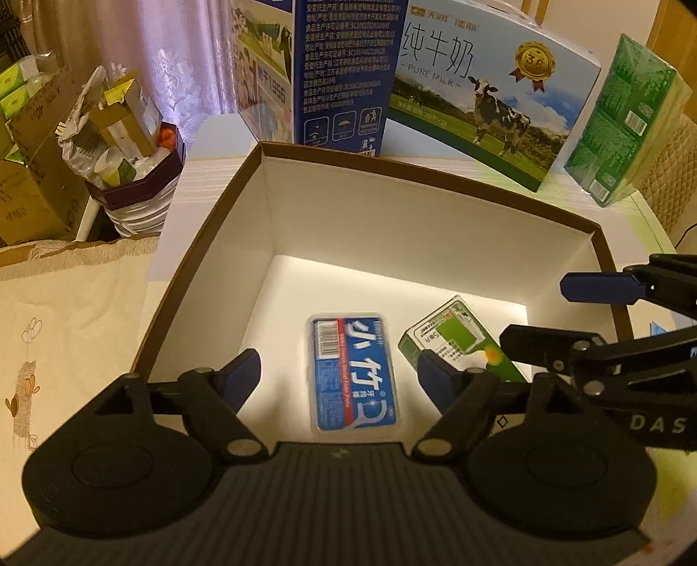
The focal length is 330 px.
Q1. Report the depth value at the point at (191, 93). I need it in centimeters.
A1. 107.4 centimeters.

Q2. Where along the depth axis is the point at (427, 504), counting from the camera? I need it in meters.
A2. 0.044 meters.

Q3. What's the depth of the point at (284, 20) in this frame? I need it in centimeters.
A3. 17.7 centimeters.

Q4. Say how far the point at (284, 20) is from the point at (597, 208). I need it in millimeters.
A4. 484 millimeters.

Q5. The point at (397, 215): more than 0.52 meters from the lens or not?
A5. No.

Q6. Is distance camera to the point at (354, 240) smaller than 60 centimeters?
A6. Yes.

